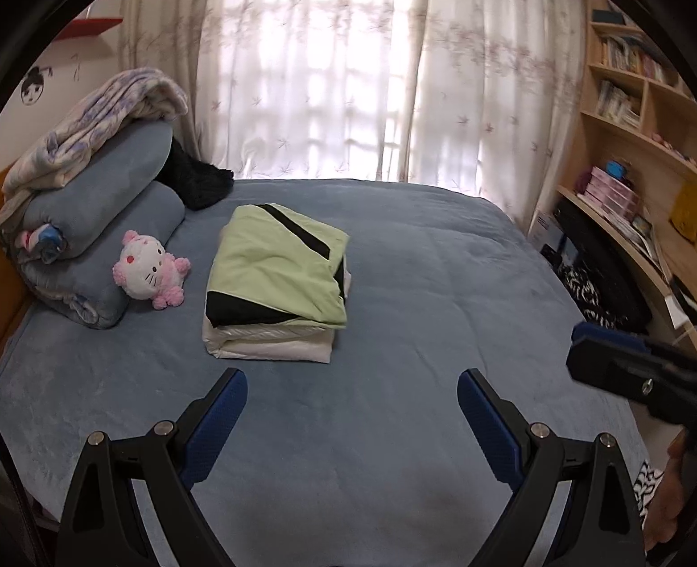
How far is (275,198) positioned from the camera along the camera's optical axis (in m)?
1.078

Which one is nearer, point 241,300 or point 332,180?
point 241,300

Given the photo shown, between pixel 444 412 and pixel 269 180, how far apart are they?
122.0cm

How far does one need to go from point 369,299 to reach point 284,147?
921 millimetres

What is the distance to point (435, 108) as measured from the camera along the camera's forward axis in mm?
1049

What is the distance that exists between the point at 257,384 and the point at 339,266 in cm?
29.0

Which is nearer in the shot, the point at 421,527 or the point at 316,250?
the point at 421,527

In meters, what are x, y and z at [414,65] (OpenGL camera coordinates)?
(0.290, 0.971, -0.911)

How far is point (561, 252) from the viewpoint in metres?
1.103

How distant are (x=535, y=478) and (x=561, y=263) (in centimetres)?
147.9

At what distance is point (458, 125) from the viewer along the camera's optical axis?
1.096 meters

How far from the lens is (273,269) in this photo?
0.519 m

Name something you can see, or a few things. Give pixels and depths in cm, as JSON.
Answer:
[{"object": "blue fleece bedspread", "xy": [395, 440], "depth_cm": 42.5}]

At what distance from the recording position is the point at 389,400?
0.489m

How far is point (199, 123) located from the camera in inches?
39.32

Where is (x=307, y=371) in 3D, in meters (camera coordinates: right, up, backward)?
(-0.081, -0.175, -0.525)

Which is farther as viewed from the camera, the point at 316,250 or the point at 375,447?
the point at 316,250

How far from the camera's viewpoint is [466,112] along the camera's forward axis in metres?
1.045
